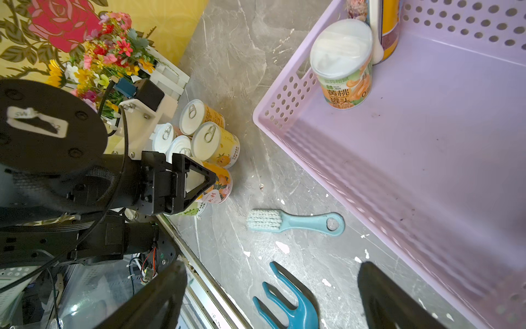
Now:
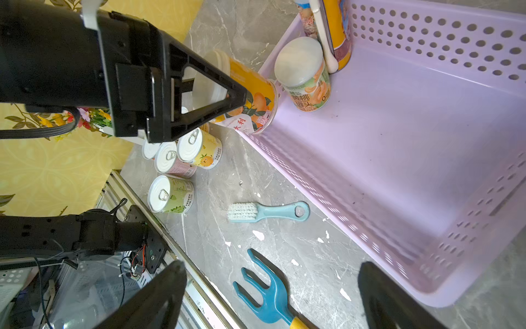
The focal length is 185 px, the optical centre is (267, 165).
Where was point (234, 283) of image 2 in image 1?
[254, 298]
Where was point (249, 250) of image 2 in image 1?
[271, 263]
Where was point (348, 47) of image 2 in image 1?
[397, 33]
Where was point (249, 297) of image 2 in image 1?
[272, 317]
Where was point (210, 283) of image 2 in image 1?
[226, 295]
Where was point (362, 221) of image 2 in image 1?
[413, 242]
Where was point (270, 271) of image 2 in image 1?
[297, 290]
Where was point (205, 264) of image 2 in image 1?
[220, 273]
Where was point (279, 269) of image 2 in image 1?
[307, 288]
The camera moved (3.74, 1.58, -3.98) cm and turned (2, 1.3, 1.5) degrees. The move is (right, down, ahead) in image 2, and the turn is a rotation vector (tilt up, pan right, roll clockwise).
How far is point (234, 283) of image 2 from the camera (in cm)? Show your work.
Same point in image 1: (254, 298)
Lens distortion: small, but non-square pixels can throw off triangulation
Depth ~ 33.4 cm
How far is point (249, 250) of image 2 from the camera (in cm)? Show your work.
Same point in image 1: (271, 263)
Lens distortion: small, but non-square pixels can throw off triangulation
Depth ~ 33.3 cm
